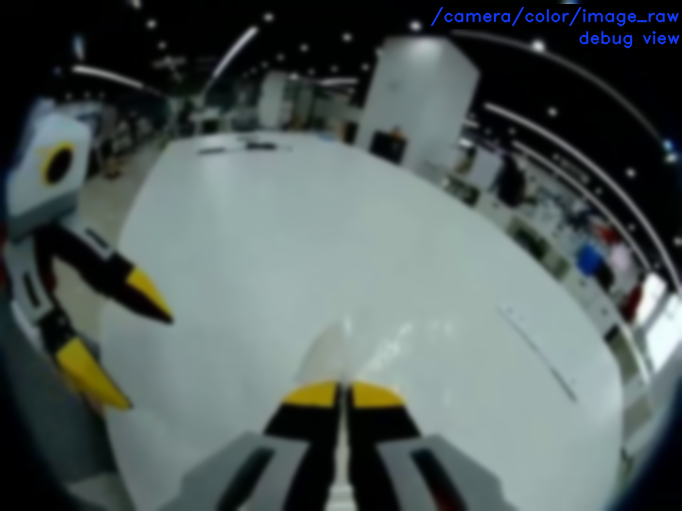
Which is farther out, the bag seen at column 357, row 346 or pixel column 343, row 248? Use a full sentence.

Between the bag seen at column 357, row 346 and pixel column 343, row 248, the one lying at greater depth is pixel column 343, row 248.

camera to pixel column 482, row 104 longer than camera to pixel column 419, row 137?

Yes

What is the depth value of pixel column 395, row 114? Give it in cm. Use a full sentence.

Pixel column 395, row 114 lies at roughly 185.9 cm from the camera.

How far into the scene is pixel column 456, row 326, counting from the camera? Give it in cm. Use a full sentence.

Seen from the camera, pixel column 456, row 326 lies at a depth of 28.6 cm.

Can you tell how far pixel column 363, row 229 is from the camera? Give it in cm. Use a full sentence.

From the viewpoint of this photo, pixel column 363, row 229 is 44.1 cm away.

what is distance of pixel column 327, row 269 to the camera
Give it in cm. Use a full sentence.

Pixel column 327, row 269 lies at roughly 32.1 cm from the camera.

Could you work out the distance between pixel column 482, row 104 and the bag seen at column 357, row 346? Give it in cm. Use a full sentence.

Between pixel column 482, row 104 and the bag seen at column 357, row 346, the distance is 472.2 cm.

